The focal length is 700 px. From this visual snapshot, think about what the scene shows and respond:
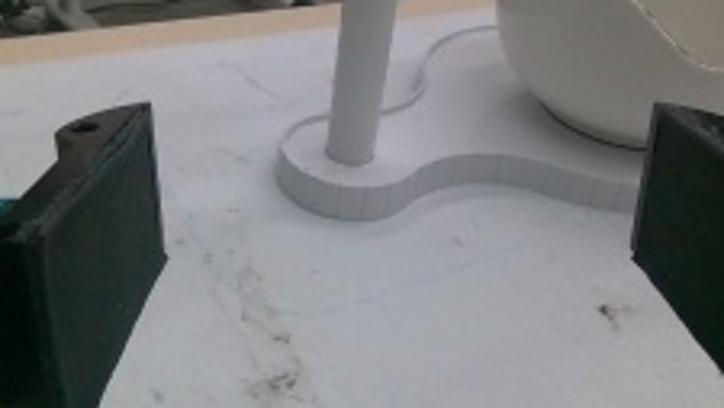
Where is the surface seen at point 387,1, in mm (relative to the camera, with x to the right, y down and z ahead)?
(9, -73, 248)

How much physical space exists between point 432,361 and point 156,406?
0.275ft

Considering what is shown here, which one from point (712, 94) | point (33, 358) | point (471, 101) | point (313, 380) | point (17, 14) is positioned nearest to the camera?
point (33, 358)

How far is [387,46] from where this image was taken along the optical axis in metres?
0.260

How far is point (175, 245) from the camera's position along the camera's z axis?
0.814ft

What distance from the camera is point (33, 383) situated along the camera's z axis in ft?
0.234

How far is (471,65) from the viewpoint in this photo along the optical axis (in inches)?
14.79

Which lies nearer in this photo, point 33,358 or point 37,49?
point 33,358

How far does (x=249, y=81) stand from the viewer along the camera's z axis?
35.2cm

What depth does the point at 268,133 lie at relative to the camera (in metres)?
0.316

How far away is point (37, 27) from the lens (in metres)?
1.681

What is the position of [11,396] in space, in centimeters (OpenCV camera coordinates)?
(-3.6, 2.0, 7.2)

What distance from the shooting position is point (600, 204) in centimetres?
30.2

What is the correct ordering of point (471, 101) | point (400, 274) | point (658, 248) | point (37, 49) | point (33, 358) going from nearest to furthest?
point (33, 358) → point (658, 248) → point (400, 274) → point (471, 101) → point (37, 49)

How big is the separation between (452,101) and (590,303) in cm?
12.4

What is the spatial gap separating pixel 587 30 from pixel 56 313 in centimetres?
25.0

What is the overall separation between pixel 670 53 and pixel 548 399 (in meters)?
0.139

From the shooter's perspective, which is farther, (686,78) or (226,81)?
(226,81)

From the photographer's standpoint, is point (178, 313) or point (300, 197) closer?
point (178, 313)

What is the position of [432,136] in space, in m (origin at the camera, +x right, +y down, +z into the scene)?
(0.031, -0.030, 0.307)

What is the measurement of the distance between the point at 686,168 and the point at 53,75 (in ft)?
1.022

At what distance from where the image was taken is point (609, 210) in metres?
0.302

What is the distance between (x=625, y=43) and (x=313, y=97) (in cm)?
14.9
